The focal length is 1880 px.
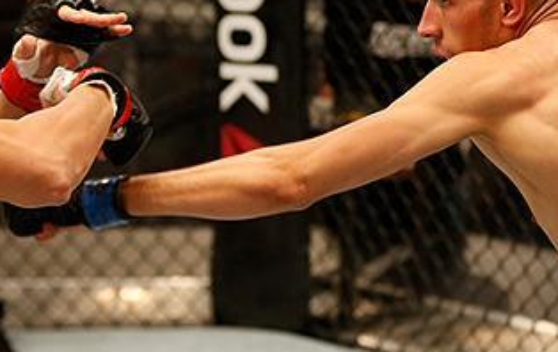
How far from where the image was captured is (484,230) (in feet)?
15.3

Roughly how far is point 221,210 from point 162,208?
8cm

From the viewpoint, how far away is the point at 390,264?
15.7 ft

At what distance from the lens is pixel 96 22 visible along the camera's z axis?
7.93 feet

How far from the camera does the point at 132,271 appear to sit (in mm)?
5155

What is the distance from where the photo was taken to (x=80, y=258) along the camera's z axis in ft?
17.0

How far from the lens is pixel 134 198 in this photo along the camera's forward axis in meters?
2.52

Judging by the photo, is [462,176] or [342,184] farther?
[462,176]

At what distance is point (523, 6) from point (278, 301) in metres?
2.46

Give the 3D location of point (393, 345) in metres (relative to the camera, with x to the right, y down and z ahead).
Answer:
(0.29, 0.42, 4.70)

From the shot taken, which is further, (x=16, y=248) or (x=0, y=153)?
(x=16, y=248)

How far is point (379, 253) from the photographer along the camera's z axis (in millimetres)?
4787

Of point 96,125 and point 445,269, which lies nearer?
point 96,125

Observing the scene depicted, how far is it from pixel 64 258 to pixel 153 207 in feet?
9.02

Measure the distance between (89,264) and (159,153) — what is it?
0.41 meters

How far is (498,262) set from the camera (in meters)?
4.69

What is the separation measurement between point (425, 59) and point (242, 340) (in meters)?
0.88

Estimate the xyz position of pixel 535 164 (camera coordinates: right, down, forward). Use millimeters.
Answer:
(322, -14, 2365)

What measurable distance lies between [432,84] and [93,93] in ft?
1.42

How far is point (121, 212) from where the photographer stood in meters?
2.53

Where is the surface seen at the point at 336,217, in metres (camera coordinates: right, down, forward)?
(0.15, 0.11, 4.75)
